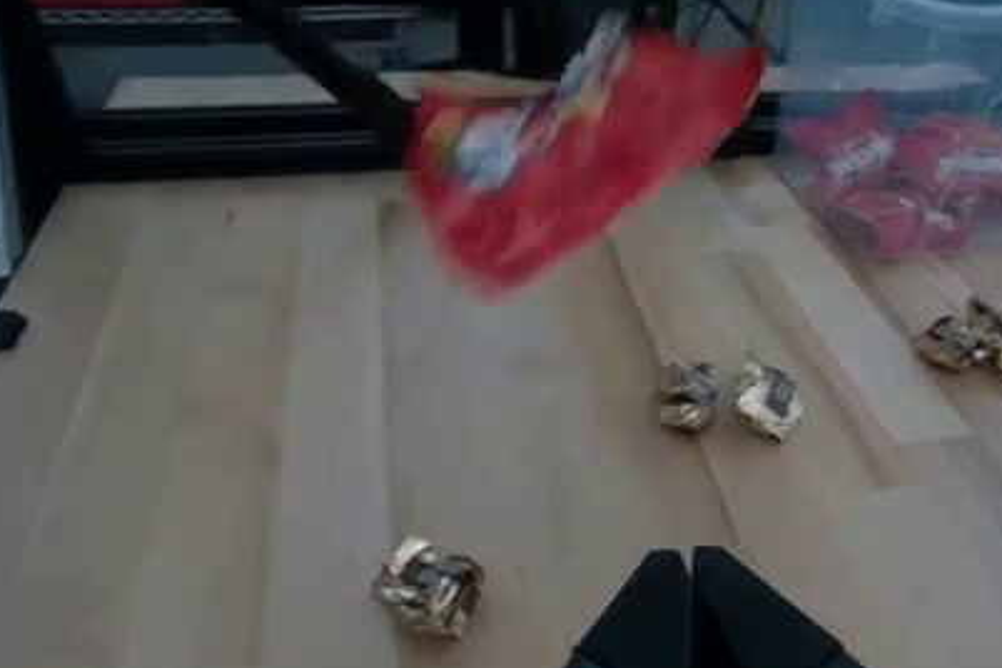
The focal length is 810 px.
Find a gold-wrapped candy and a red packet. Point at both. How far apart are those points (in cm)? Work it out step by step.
Gold-wrapped candy: at (427, 582), depth ≈ 29.1 cm
Red packet: at (534, 165), depth ≈ 15.6 cm
Gap in the image plane ≈ 11.4 cm
Depth gap = 29.1 - 15.6 = 13.5 cm
Total distance = √(gap in the image plane² + depth gap²) = √(11.4² + 13.5²) = 17.7 cm
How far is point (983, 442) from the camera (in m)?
0.383
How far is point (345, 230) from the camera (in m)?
0.490
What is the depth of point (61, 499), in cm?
32.6
